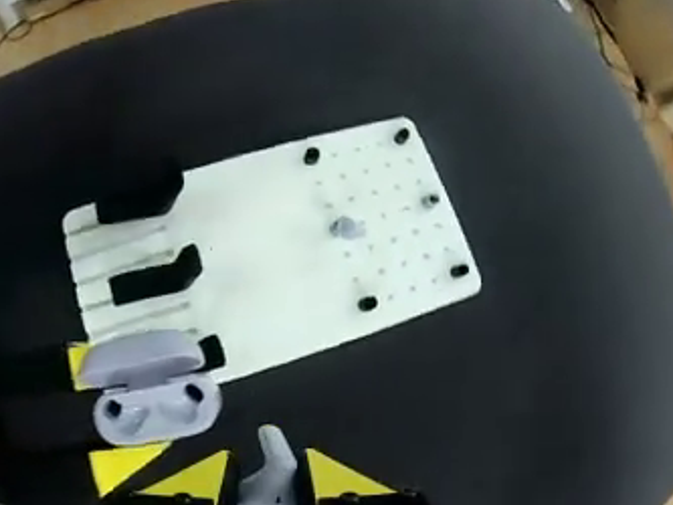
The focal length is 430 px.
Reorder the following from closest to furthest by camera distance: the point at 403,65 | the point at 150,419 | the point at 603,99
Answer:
the point at 150,419 → the point at 403,65 → the point at 603,99

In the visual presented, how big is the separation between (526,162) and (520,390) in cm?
21.1

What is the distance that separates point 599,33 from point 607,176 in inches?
65.70

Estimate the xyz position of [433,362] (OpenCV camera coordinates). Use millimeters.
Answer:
(75, 82, 312)

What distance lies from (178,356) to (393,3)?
1.406ft

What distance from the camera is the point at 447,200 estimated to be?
343 millimetres

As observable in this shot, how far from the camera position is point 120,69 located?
0.330 meters

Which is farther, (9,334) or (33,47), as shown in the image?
(33,47)

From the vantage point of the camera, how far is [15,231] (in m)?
0.276

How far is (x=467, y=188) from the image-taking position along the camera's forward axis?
35.8 centimetres

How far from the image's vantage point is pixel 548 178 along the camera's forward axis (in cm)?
38.3

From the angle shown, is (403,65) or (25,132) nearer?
(25,132)

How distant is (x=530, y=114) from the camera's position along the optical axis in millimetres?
402

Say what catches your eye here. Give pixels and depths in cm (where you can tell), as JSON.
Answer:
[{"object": "small pale earbud", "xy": [263, 485]}, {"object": "open case", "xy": [150, 398], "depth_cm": 14.3}, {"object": "board", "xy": [328, 287], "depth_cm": 30.5}]

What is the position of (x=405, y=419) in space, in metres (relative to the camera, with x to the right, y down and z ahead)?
(0.053, 0.121, 0.297)

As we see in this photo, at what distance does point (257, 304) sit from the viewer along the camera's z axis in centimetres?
29.3

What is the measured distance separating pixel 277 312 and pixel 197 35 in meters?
0.272

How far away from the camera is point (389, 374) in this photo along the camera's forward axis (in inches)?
11.93
